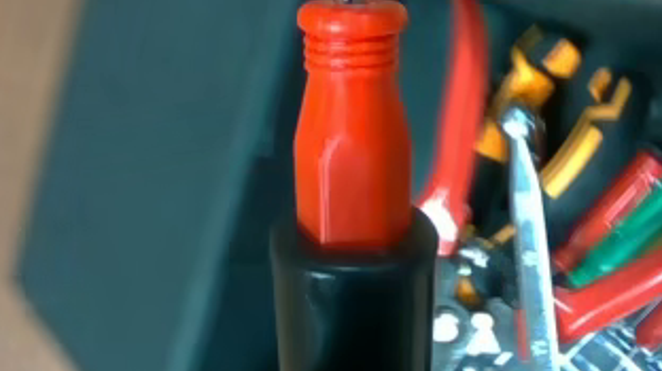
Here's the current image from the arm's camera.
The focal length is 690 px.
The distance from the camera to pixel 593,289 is 222 mm.
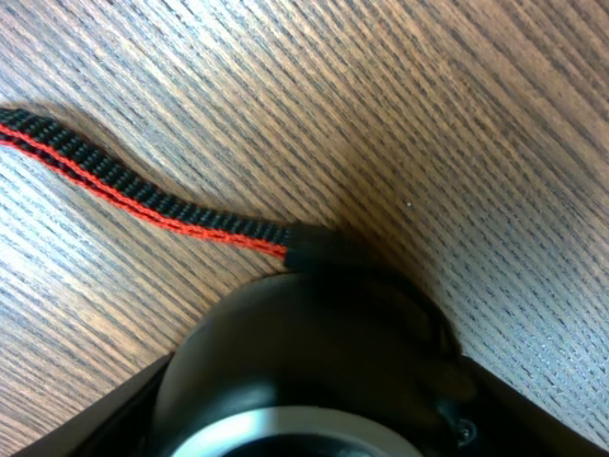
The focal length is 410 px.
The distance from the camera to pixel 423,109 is 77 mm.
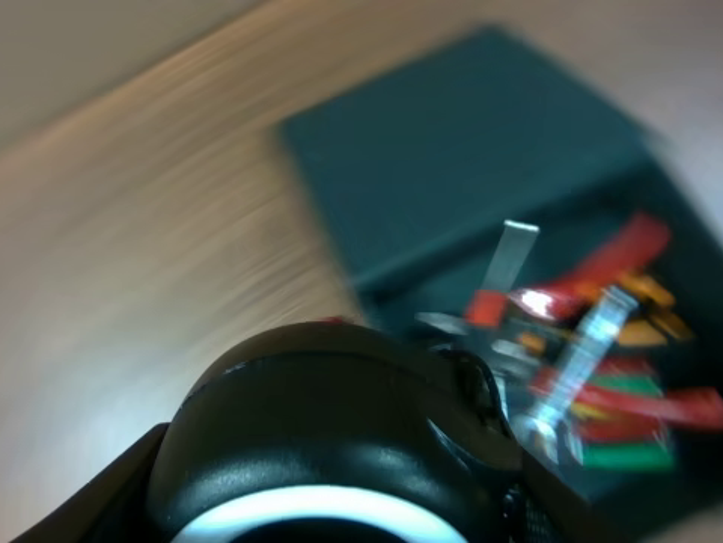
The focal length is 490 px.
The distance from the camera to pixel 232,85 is 409 mm.
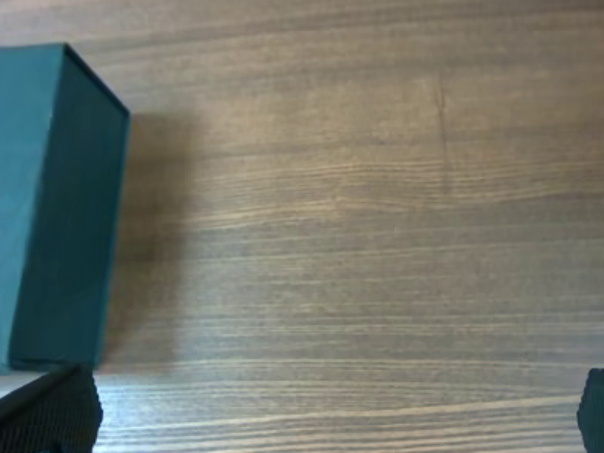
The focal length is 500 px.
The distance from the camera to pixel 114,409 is 313 mm.
